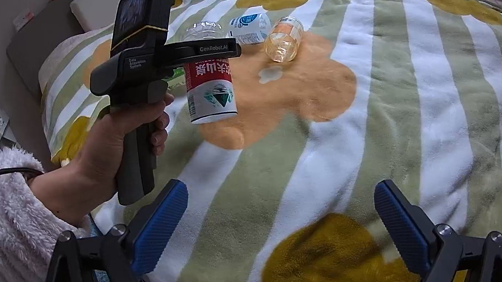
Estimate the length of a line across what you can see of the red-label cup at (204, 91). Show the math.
Physical size ≈ 5.4 cm
Endpoints: (187, 94), (233, 87)
Size in pixels = √((233 − 187)² + (94 − 87)²) = 47 px
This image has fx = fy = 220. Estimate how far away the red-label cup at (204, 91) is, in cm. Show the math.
Distance = focal length × physical size ÷ size in pixels = 220 × 5.4 ÷ 47 = 25.3 cm
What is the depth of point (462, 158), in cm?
18.3
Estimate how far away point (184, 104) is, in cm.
35.4
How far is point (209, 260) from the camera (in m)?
0.188
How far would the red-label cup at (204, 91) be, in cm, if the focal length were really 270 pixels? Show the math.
Distance = focal length × physical size ÷ size in pixels = 270 × 5.4 ÷ 47 = 31.0 cm
